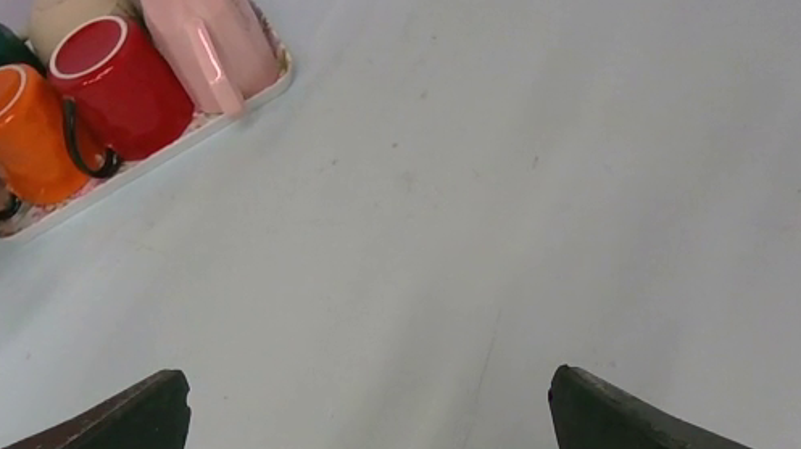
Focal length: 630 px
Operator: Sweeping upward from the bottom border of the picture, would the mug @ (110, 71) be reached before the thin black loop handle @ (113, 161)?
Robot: no
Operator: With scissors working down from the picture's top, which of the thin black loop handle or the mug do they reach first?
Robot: the mug
